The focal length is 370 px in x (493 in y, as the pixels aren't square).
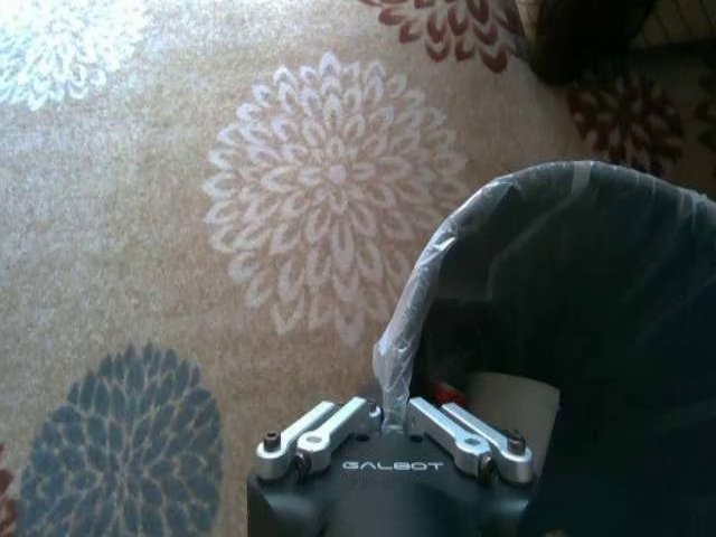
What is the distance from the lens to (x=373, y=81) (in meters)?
0.690

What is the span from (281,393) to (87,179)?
0.432 meters

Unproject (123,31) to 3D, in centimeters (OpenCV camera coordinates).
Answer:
(-47.8, -35.8, 71.6)

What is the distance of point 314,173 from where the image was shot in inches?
24.18

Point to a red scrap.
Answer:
(451, 393)

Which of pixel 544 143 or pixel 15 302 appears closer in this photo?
pixel 15 302

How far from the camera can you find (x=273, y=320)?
52.4 cm

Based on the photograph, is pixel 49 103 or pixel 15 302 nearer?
pixel 15 302

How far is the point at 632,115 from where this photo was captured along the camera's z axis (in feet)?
2.245

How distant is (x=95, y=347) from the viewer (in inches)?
19.87

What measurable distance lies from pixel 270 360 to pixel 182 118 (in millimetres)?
384

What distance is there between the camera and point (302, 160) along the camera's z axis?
0.622 metres

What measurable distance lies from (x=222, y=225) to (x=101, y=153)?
24.4 cm

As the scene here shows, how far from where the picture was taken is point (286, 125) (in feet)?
2.127

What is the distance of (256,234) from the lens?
572mm

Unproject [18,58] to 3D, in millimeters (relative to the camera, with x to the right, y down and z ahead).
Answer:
(-650, -301, 680)

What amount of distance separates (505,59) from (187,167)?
611 mm

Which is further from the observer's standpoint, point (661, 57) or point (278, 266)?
point (661, 57)
